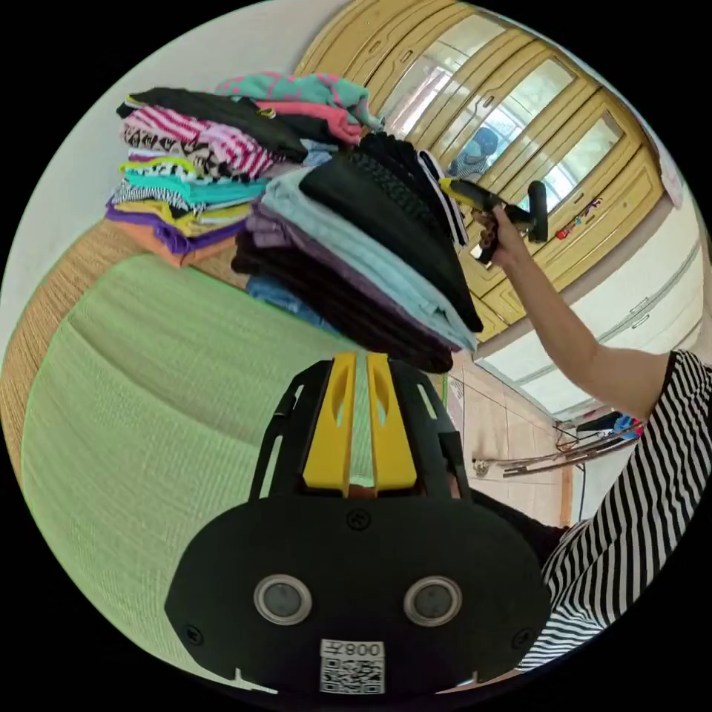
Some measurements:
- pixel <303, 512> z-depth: 0.05m
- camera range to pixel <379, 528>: 0.04m
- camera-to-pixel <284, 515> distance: 0.05m
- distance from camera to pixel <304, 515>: 0.05m
